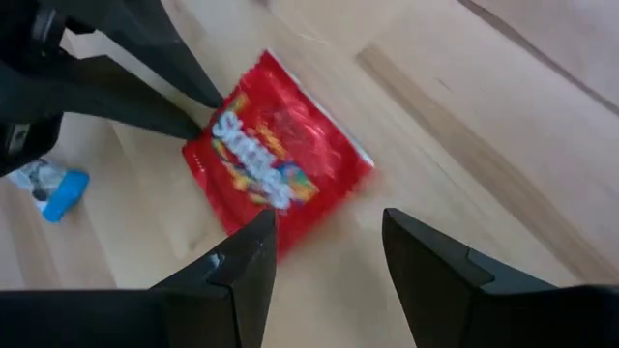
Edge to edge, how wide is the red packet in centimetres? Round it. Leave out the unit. 7
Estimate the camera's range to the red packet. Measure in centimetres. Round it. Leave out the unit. 14
